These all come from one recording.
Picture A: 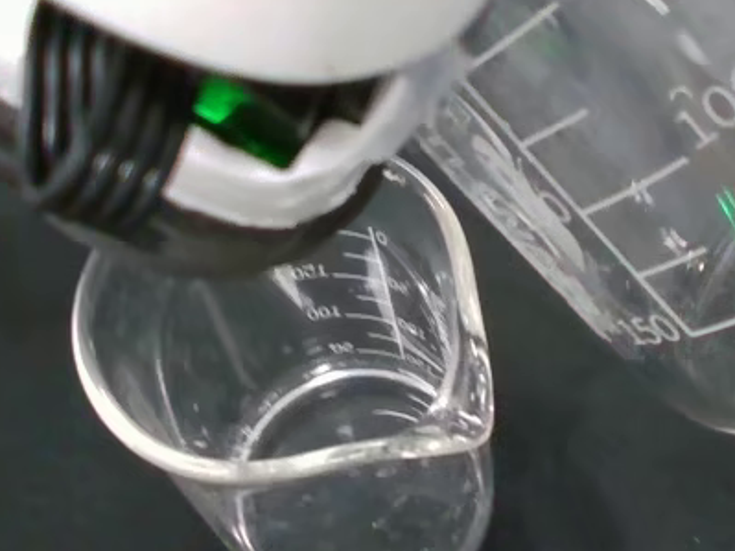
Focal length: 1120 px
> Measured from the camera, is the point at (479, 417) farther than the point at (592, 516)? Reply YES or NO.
NO
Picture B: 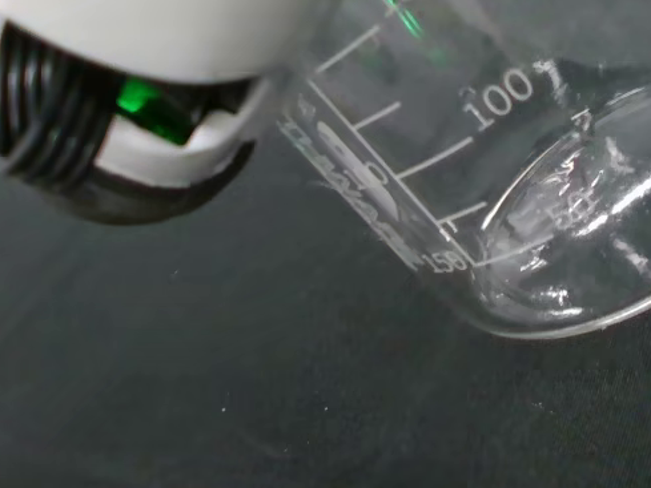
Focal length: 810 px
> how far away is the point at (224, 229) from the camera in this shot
35.3 cm
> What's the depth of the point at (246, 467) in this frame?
23.9 cm
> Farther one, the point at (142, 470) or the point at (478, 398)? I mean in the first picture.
the point at (142, 470)
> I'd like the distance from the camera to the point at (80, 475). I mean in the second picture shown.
27.7 cm
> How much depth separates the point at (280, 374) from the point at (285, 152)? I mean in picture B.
11.5 cm
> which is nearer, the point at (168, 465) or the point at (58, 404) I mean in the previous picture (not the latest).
the point at (168, 465)
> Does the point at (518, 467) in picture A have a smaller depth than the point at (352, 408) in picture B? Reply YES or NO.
NO
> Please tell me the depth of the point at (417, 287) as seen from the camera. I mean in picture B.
25.9 cm
